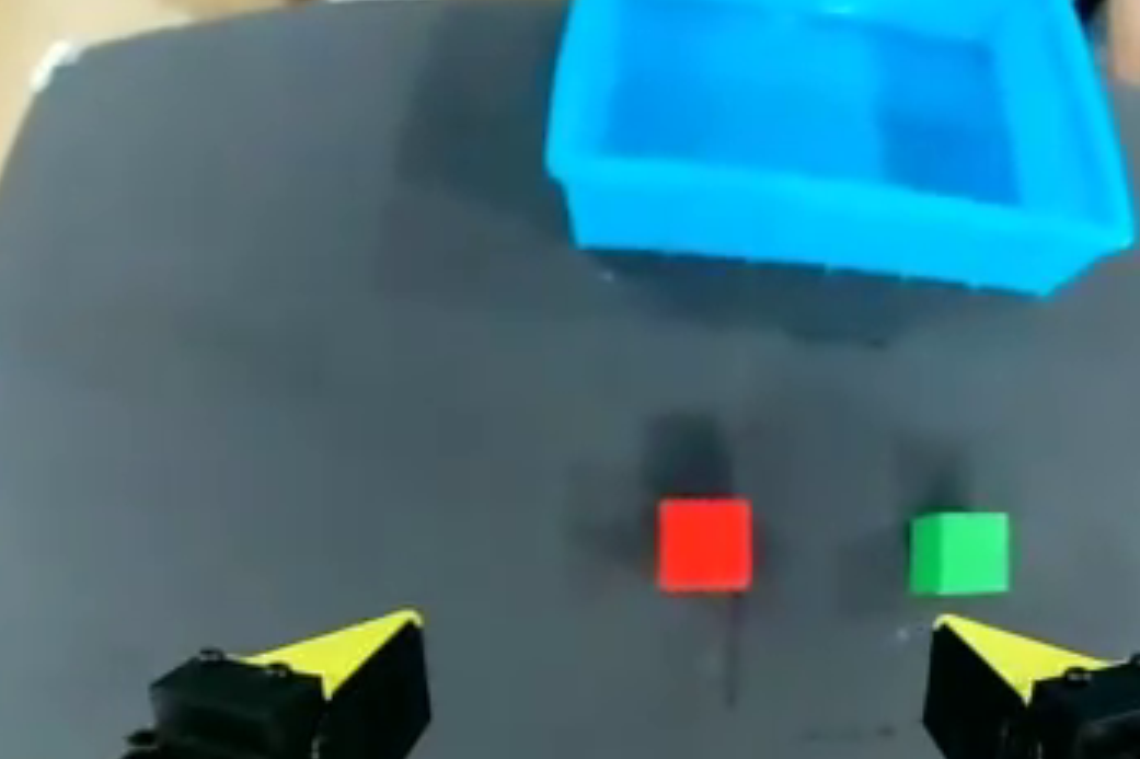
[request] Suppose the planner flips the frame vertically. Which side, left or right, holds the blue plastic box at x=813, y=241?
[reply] right
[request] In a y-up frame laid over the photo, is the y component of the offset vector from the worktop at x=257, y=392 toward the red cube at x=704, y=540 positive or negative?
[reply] negative
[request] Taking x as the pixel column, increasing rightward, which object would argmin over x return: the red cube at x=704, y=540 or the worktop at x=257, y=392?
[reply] the worktop
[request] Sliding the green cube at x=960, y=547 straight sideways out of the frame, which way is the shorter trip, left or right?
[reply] right
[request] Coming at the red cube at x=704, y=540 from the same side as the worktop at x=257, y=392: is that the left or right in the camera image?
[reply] left
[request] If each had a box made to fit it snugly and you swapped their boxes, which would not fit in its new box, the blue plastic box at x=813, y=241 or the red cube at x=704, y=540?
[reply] the blue plastic box
